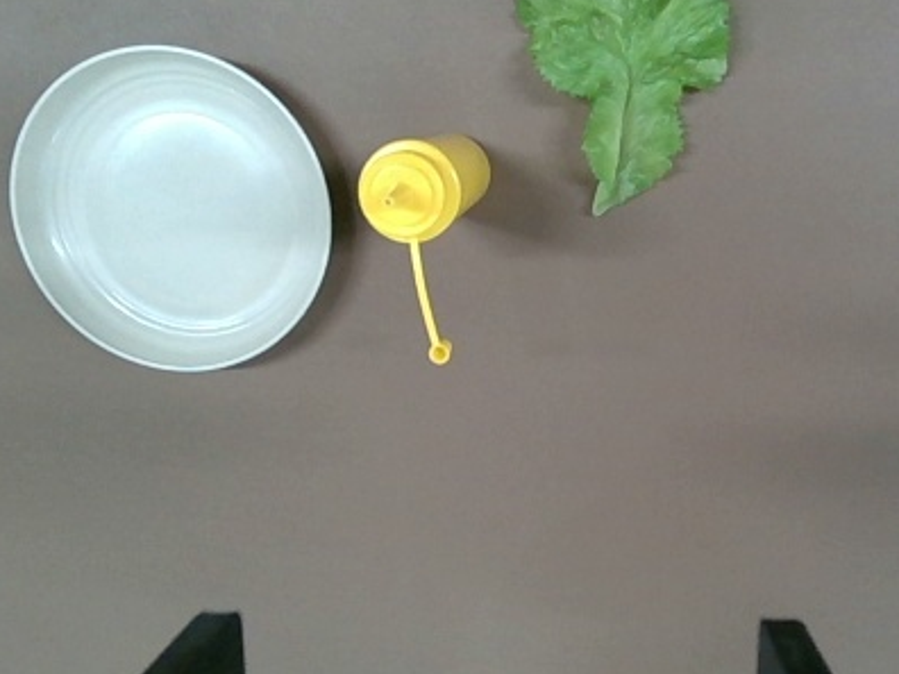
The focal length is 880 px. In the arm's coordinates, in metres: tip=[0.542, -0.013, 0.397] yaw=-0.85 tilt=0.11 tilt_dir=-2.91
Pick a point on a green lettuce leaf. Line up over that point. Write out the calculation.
Green lettuce leaf: pixel (623, 10)
Going straight down, the gripper lands at: (576, 282)
Error right in the picture: about 0.028 m
Error up in the picture: about 0.159 m
Picture right, in the arm's axes = (cos(yaw), sin(yaw)) = (cos(-0.85), sin(-0.85)) = (0.660, -0.751)
Picture up, in the arm's axes = (-sin(yaw), cos(yaw)) = (0.751, 0.660)
Move = error right * picture right + error up * picture up = 0.028 * (0.660, -0.751) + 0.159 * (0.751, 0.660) = (0.138, 0.084) m
Goal = tip + move = (0.542, -0.013) + (0.138, 0.084) = (0.680, 0.071) m
Length of the move = sqrt(0.138^2 + 0.084^2) = 0.162 m
Lined up already (within 0.02 m)? 0.162 >= 0.02, so no
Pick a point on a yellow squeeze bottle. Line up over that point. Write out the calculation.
Yellow squeeze bottle: pixel (421, 180)
Going straight down, the gripper lands at: (576, 282)
Error right in the picture: about -0.064 m
Error up in the picture: about 0.071 m
Picture right, in the arm's axes = (cos(yaw), sin(yaw)) = (cos(-0.85), sin(-0.85)) = (0.660, -0.751)
Picture up, in the arm's axes = (-sin(yaw), cos(yaw)) = (0.751, 0.660)
Move = error right * picture right + error up * picture up = -0.064 * (0.660, -0.751) + 0.071 * (0.751, 0.660) = (0.011, 0.095) m
Goal = tip + move = (0.542, -0.013) + (0.011, 0.095) = (0.553, 0.082) m
Length of the move = sqrt(0.011^2 + 0.095^2) = 0.096 m
Lined up already (within 0.02 m)? 0.096 >= 0.02, so no
